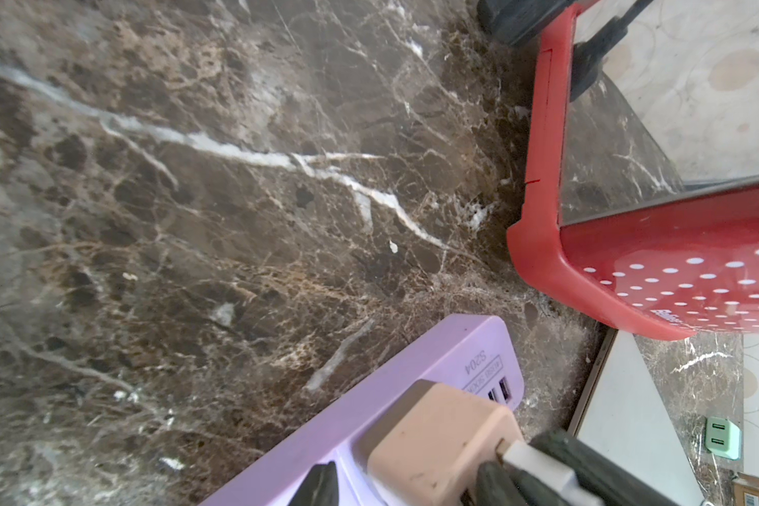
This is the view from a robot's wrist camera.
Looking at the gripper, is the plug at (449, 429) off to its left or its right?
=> right
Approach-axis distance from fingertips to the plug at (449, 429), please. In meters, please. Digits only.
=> 0.015
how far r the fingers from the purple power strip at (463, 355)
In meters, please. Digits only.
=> 0.073
